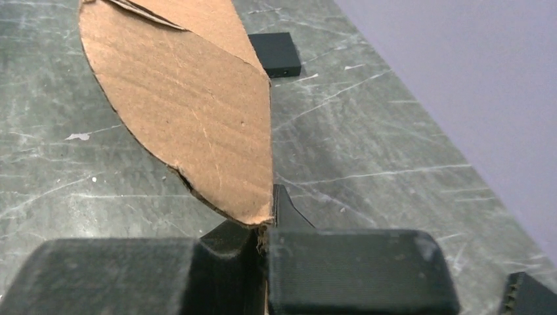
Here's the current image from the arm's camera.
- distance to pixel (66, 77) minus distance to pixel (134, 295) (centimetres): 46
- distance camera to pixel (477, 186) (centimetres): 47
- pixel (49, 58) camera distance (centimetres): 51
- pixel (412, 100) camera distance (centimetres): 55
